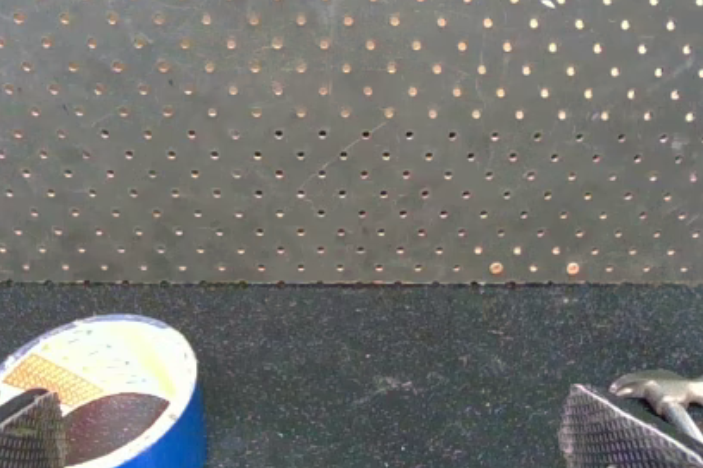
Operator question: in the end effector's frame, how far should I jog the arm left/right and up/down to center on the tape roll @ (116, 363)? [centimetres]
10.2 left, then 12.2 down
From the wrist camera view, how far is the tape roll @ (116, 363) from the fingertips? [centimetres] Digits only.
21.2
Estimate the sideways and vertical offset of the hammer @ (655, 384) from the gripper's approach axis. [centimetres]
16.6 right, then 12.7 down
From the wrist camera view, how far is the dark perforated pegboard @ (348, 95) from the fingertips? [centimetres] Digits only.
25.3
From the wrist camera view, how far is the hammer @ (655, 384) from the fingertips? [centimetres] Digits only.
24.9
